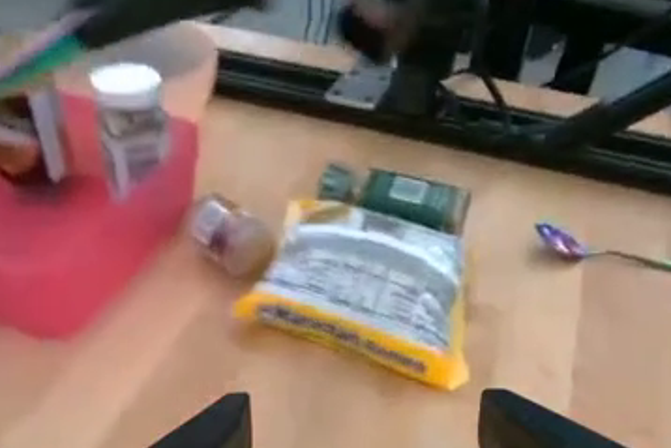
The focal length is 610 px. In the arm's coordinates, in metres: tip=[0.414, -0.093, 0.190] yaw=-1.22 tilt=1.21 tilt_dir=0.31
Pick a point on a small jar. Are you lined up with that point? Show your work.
Small jar: at (126, 83)
Spot straight below the gripper: below the picture
Error right in the picture ~ -0.119 m
Error up in the picture ~ 0.323 m
Picture right, in the arm's axes = (cos(yaw), sin(yaw)) = (cos(-1.22), sin(-1.22)) = (0.344, -0.939)
Picture up, in the arm's axes = (-sin(yaw), cos(yaw)) = (0.939, 0.344)
Move = error right * picture right + error up * picture up = -0.119 * (0.344, -0.939) + 0.323 * (0.939, 0.344) = (0.262, 0.223) m
Goal = tip + move = (0.414, -0.093) + (0.262, 0.223) = (0.676, 0.130) m
Distance to move = sqrt(0.262**2 + 0.223**2) = 0.344 m
Lined up (within 0.02 m)? 0.344 >= 0.02, so no
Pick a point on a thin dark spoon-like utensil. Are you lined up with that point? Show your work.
Thin dark spoon-like utensil: at (559, 242)
Spot straight below the gripper: below the picture
Error right in the picture ~ 0.195 m
Error up in the picture ~ 0.300 m
Picture right, in the arm's axes = (cos(yaw), sin(yaw)) = (cos(-1.22), sin(-1.22)) = (0.344, -0.939)
Picture up, in the arm's axes = (-sin(yaw), cos(yaw)) = (0.939, 0.344)
Move = error right * picture right + error up * picture up = 0.195 * (0.344, -0.939) + 0.300 * (0.939, 0.344) = (0.349, -0.080) m
Goal = tip + move = (0.414, -0.093) + (0.349, -0.080) = (0.763, -0.173) m
Distance to move = sqrt(0.349**2 + (-0.080)**2) = 0.358 m
Lined up (within 0.02 m)? 0.358 >= 0.02, so no
